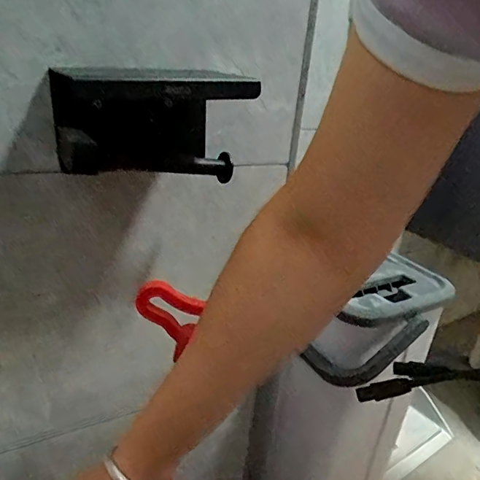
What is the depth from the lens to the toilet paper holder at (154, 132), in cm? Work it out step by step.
Opposite edges: (48, 80), (260, 94)
Physical size across the line of sight ~ 17.5 cm
Apparent size = sqrt((260 - 48)**2 + (94 - 80)**2) = 212 px
Focal length ~ 450 px
Distance = focal length * physical size / apparent size = 450 * 17.5 / 212 = 37.1 cm
